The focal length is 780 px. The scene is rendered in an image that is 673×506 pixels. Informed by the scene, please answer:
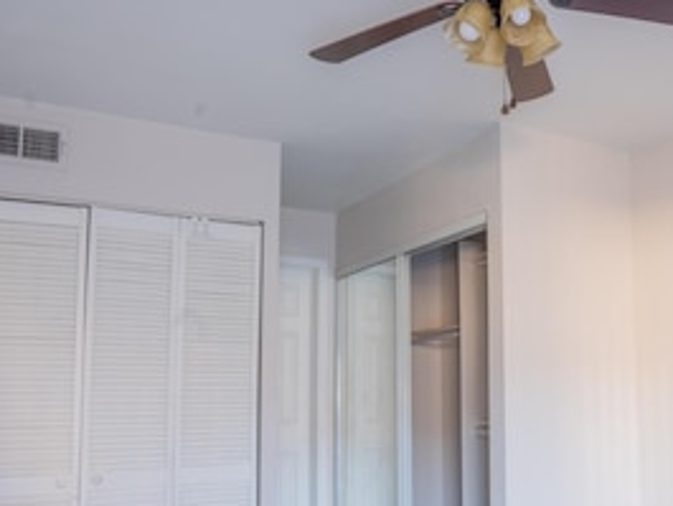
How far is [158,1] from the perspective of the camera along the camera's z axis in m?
2.84

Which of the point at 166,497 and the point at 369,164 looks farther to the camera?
the point at 369,164

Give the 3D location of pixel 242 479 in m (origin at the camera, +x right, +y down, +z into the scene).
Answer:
(-0.44, 1.10, 3.81)

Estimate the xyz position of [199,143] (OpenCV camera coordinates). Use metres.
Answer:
(-0.62, -0.51, 4.01)

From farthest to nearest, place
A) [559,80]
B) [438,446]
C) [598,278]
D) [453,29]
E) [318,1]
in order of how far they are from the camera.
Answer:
[438,446], [598,278], [559,80], [318,1], [453,29]

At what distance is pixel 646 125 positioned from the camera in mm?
3642

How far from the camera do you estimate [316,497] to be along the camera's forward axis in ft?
17.0

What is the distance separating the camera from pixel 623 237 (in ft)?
12.9

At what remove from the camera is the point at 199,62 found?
10.7ft

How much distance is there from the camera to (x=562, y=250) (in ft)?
12.3

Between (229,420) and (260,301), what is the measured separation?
605mm

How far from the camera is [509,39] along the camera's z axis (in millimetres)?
2034

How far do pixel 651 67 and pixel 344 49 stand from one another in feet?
4.60

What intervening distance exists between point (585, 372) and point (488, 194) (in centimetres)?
100

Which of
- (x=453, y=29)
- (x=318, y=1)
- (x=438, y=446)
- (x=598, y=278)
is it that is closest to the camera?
(x=453, y=29)

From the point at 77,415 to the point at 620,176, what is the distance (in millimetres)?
2875

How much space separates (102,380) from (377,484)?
2.27 metres

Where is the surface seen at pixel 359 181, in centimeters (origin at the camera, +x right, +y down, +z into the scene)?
(17, -41, 477)

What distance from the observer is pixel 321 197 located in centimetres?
516

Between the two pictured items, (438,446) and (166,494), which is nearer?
(166,494)

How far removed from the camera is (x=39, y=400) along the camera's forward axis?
3.61 m

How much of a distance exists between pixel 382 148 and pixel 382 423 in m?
2.02

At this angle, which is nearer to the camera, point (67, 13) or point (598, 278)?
point (67, 13)
